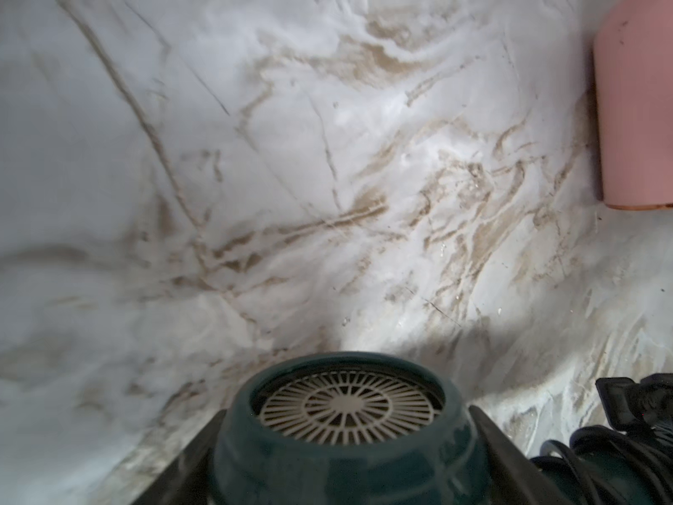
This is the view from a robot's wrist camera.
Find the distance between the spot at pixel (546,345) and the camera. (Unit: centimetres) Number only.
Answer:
19.4
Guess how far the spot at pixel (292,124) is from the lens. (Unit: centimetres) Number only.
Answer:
11.9
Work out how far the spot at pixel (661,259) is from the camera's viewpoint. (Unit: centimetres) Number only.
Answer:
24.9
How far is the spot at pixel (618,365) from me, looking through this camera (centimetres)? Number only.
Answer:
23.5
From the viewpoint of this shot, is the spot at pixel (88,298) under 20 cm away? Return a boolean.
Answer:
true
